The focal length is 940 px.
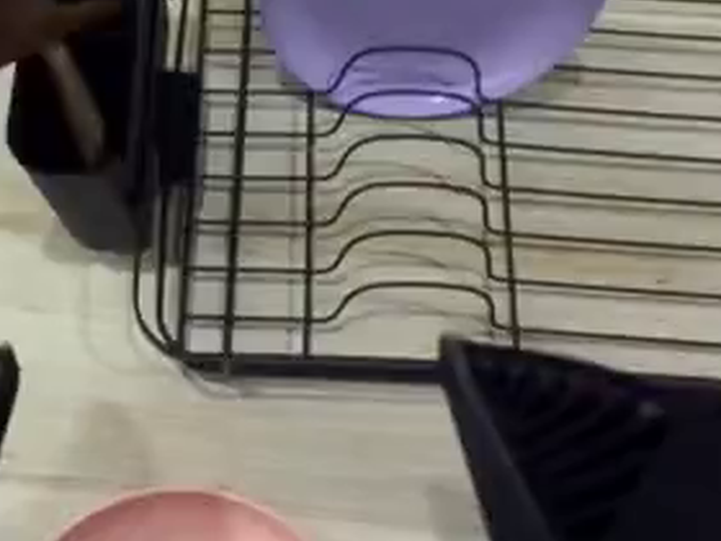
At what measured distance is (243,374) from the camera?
0.487 metres

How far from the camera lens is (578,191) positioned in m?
0.551

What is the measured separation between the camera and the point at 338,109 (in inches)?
21.65

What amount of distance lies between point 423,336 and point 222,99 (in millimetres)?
177

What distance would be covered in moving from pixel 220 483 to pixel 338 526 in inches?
2.45

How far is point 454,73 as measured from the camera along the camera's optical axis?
538 mm

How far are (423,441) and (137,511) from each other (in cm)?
14.9

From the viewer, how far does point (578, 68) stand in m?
0.584

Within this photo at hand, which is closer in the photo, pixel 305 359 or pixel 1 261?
pixel 305 359

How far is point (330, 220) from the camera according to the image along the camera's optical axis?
0.513m

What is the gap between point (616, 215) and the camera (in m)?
0.555

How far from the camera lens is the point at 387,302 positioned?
20.20 inches

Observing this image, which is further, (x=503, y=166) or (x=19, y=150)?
(x=503, y=166)

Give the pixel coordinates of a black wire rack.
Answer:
[542, 212]

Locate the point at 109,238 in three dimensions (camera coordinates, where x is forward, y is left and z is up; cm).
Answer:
(44.8, 12.3, 1.6)

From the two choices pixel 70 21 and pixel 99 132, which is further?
pixel 99 132

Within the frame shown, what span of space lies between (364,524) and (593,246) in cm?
20.1

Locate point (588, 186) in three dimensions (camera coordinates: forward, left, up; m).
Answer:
(0.559, -0.126, 0.047)
